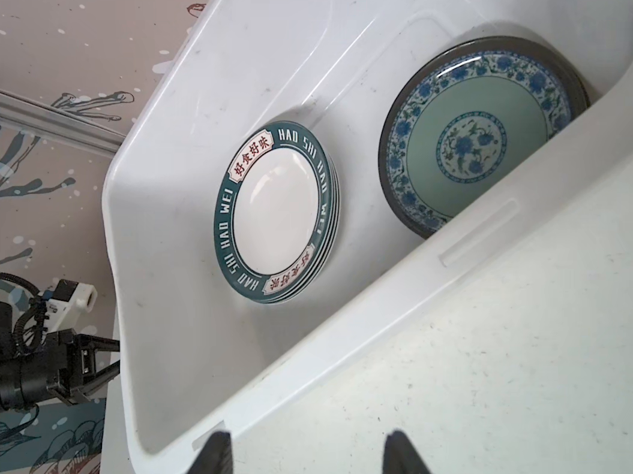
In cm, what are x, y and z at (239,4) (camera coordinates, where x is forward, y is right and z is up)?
(35.6, -7.0, 19.7)

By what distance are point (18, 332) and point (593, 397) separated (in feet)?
1.993

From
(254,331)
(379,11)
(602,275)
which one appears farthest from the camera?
(254,331)

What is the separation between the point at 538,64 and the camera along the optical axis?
0.284 meters

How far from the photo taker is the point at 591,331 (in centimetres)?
26.4

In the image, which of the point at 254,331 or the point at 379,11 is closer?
the point at 379,11

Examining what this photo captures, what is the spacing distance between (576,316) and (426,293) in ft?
0.497

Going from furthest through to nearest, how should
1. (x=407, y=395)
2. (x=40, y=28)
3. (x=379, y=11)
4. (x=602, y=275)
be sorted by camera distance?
(x=40, y=28) > (x=379, y=11) > (x=407, y=395) > (x=602, y=275)

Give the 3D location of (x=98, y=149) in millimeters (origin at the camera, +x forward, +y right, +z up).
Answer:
(796, -439, 166)

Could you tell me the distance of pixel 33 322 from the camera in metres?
0.563

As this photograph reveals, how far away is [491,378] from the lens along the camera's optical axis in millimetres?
298

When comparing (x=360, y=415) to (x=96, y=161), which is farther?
(x=96, y=161)

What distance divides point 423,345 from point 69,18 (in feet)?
1.906

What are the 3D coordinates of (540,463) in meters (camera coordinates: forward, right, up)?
(0.273, 0.145, -0.138)

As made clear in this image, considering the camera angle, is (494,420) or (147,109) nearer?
(494,420)

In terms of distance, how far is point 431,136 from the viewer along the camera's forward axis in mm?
338

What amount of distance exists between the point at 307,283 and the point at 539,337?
0.195 m

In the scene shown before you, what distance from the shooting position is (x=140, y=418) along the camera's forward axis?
338mm

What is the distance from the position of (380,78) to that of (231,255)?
0.242m

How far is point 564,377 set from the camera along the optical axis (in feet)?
0.887

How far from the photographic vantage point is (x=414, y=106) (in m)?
0.346

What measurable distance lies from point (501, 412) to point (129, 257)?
1.187 ft

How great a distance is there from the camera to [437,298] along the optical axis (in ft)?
0.598
